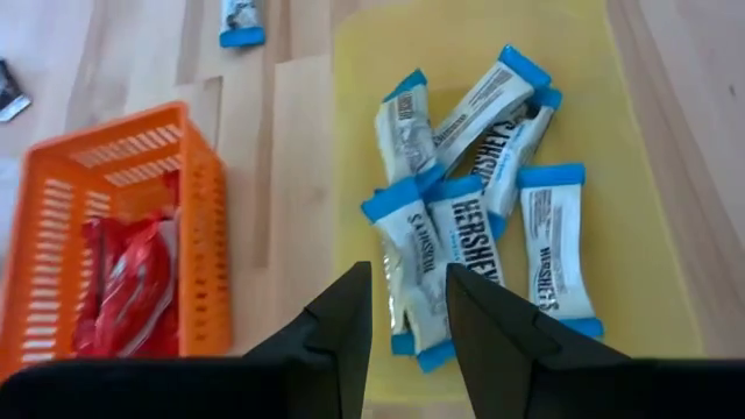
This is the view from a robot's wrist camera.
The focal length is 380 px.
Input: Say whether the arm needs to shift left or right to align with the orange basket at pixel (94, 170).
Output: left
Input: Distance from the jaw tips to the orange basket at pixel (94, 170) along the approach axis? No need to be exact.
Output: 6 inches
